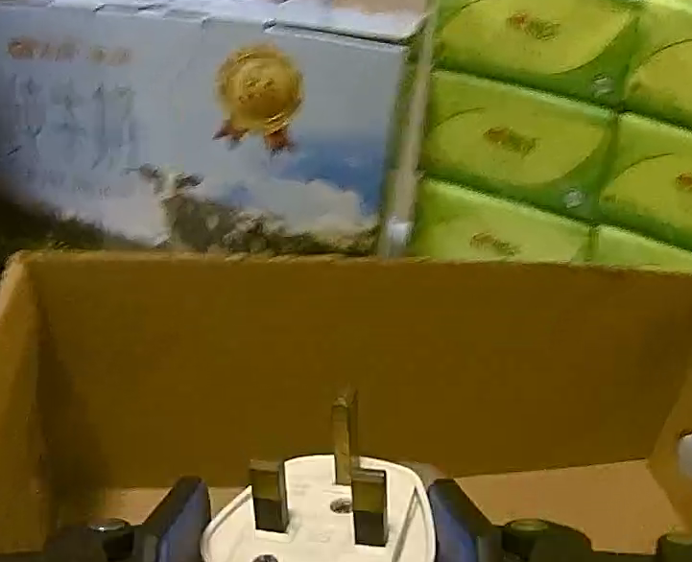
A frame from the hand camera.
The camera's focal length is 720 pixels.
Give the 3D distance separating the green tissue pack near <617, 115> and the spot at <57, 104>. Measure in cm.
Answer:
34.4cm
How far into the scene is the open cardboard box near <339, 336>, counting from the camera in cm?
Answer:
29.5cm
What is the distance between the camera and the light-blue milk case near <195, 144> in cm?
Answer:
37.6cm
When you look at this photo, can you tell me which of the two, the green tissue pack near <617, 115> or the spot at <158, 62>, is positioned farther away from the camera that took it?
Answer:
The green tissue pack near <617, 115>
How far into the scene is the spot at <223, 203>, counting from the camera in cm?
Answer:
39.0cm
Estimate depth: the spot at <446, 338>. Measure in cm.
Answer:
30.7cm
Depth order question: does the spot at <550, 326> come after the spot at <156, 165> going away from the camera? True or false?
Answer:
False
So how far away from us is the spot at <361, 141> in this picture in cm?
Answer:
35.9cm
